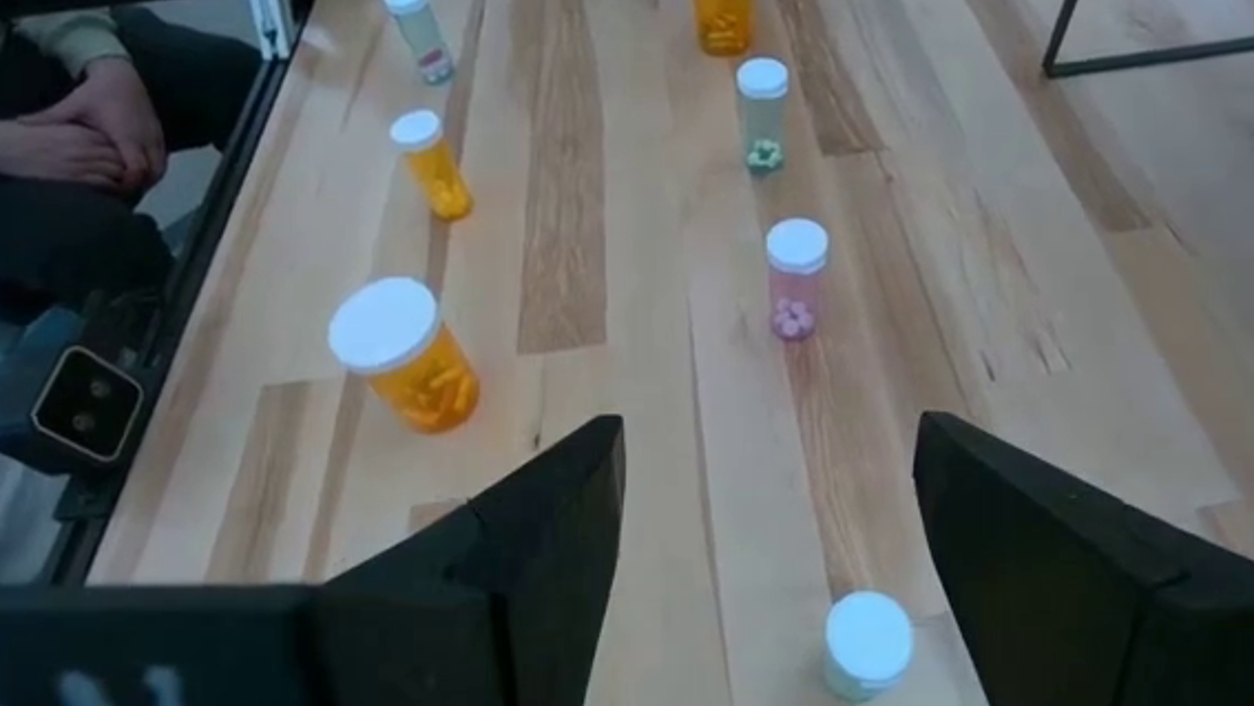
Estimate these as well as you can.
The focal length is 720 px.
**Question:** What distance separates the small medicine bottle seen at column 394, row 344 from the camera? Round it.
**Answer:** Looks like 29 centimetres.

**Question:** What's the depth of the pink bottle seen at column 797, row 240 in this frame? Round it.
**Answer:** About 31 centimetres from the camera.

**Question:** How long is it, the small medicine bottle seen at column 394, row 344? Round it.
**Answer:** It measures roughly 7 centimetres.

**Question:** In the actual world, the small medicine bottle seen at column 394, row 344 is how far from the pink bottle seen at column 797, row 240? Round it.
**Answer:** My estimate is 17 centimetres.

